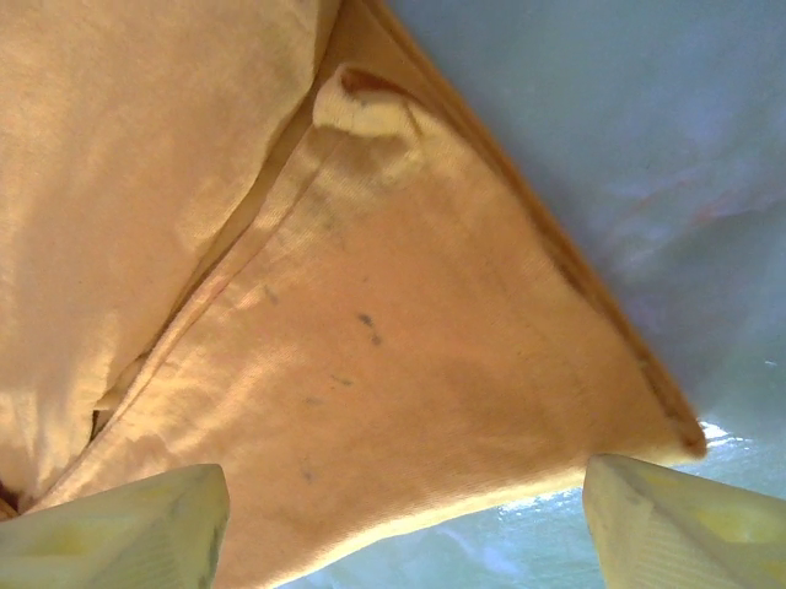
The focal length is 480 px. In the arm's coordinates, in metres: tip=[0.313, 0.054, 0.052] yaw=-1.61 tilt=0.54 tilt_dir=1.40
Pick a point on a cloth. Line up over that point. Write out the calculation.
Cloth: pixel (399, 356)
Spot straight below the gripper: (476, 392)
Offset right in the image: about -0.022 m
Offset up in the image: about 0.005 m
Image right, in the arm's axes = (cos(yaw), sin(yaw)) = (cos(-1.61), sin(-1.61)) = (-0.039, -0.999)
Image up, in the arm's axes = (-sin(yaw), cos(yaw)) = (0.999, -0.039)
Move = offset right * image right + offset up * image up = -0.022 * (-0.039, -0.999) + 0.005 * (0.999, -0.039) = (0.006, 0.022) m
Target = tip + move = (0.313, 0.054) + (0.006, 0.022) = (0.319, 0.076) m
Length of the move = sqrt(0.006^2 + 0.022^2) = 0.023 m
Lined up already (within 0.02 m)? 0.023 >= 0.02, so no
